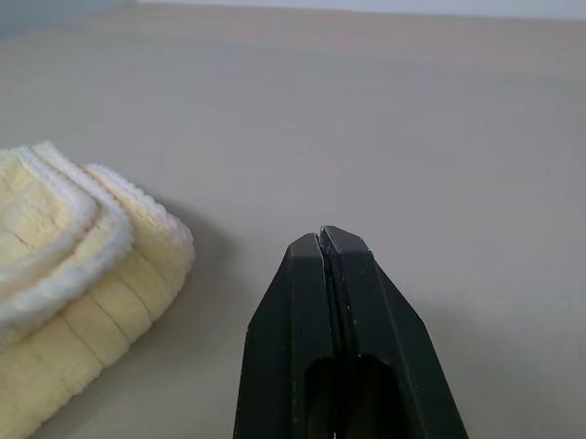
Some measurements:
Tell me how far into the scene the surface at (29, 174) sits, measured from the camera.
roughly 19.1 cm
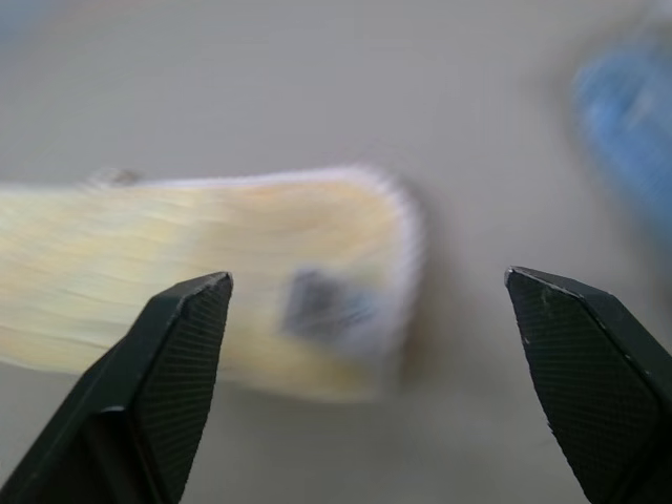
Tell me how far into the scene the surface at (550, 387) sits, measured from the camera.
roughly 8.3 cm
